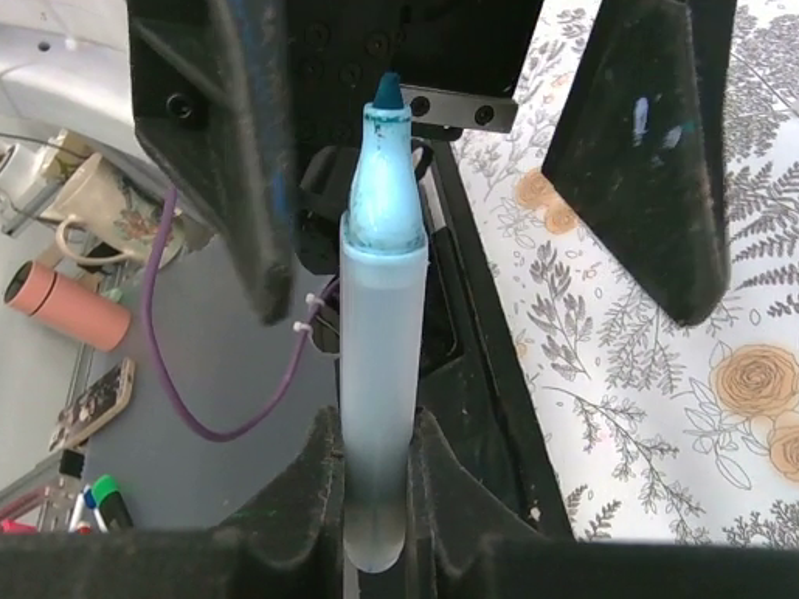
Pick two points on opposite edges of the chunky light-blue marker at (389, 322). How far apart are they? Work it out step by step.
True size: about 1.4 cm
Edges: (340, 322), (421, 322)
Size in the image = 421 - 340 = 81 px
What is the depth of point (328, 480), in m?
0.10
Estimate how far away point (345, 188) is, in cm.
38.9
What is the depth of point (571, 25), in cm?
51.2
